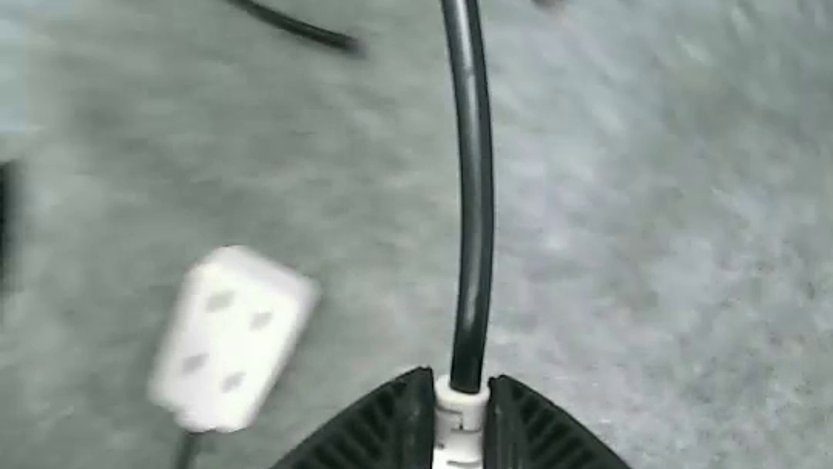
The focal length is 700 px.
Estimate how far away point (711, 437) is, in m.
0.239
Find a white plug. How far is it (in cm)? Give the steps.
Pixel: (244, 306)
Endpoints: (172, 316), (280, 370)
Size in the image = √((280 - 172)² + (370 - 316)²) = 121 px
True size ≈ 3.9 cm
Depth = focal length · true size / size in the image = 700 · 3.9 / 121 = 22.6 cm
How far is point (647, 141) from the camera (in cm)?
20.4
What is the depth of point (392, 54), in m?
0.197
